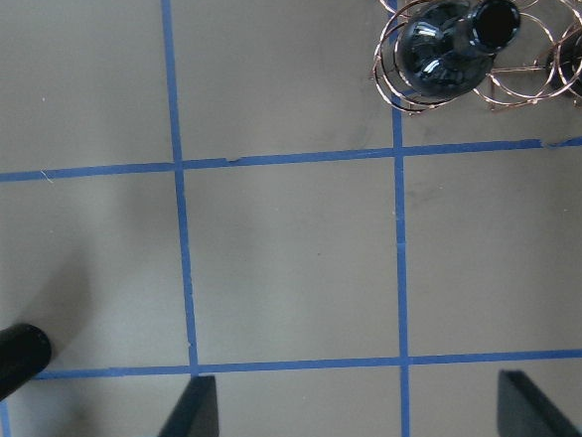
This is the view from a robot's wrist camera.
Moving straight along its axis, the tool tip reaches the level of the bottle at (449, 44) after 162 millimetres.
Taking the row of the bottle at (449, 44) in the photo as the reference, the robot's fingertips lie below it.
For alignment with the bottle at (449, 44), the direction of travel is right.
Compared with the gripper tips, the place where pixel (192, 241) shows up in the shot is higher.
